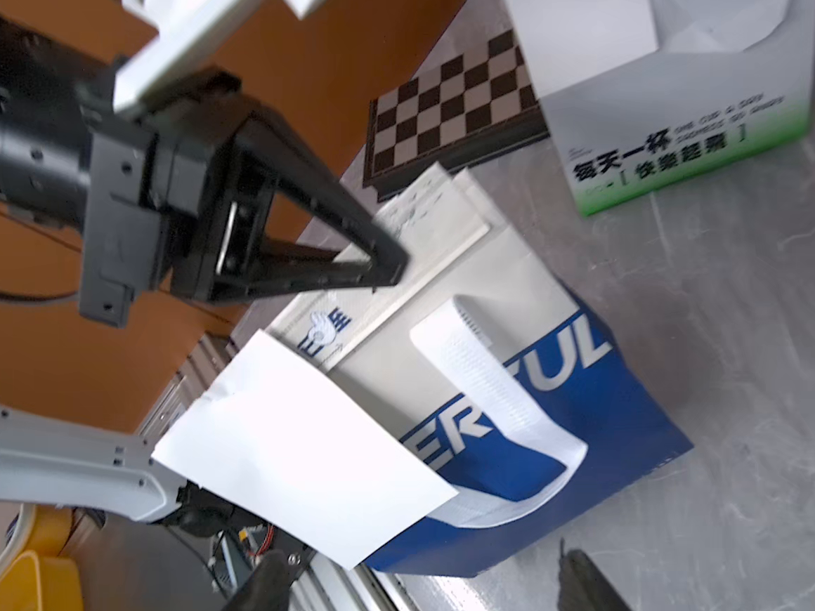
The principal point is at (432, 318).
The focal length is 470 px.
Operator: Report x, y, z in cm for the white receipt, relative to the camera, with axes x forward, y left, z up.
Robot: 24.6, 6.2, -7.0
